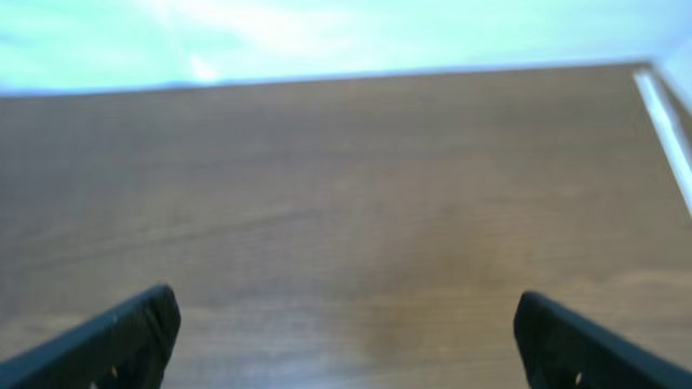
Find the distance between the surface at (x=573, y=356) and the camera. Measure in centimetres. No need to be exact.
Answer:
It's 7 cm away.
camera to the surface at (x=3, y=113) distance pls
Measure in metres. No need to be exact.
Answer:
It's roughly 0.56 m from the lens.
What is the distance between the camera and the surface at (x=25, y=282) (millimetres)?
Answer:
Close to 425 mm.
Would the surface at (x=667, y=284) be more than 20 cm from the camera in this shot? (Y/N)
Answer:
Y
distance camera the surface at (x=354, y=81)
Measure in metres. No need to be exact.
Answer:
Estimated at 0.61 m.
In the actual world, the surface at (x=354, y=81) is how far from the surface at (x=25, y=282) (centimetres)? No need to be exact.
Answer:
approx 54 cm
